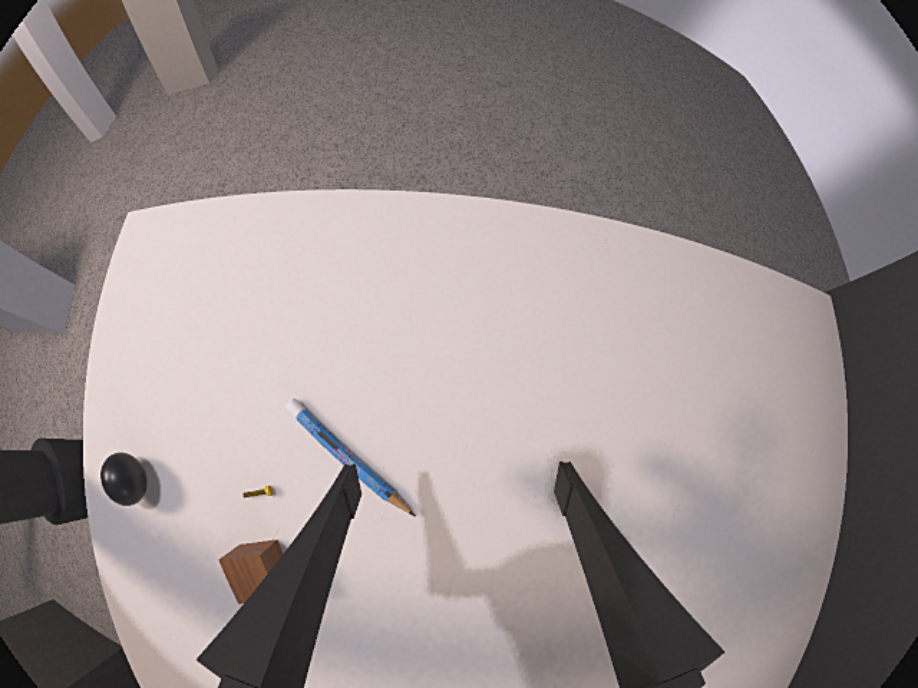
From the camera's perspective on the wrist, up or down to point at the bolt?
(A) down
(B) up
A
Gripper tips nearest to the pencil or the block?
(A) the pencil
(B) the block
A
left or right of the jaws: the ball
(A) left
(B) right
A
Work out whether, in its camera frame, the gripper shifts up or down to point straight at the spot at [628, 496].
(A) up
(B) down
B
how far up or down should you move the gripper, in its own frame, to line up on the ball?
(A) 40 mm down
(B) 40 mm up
A
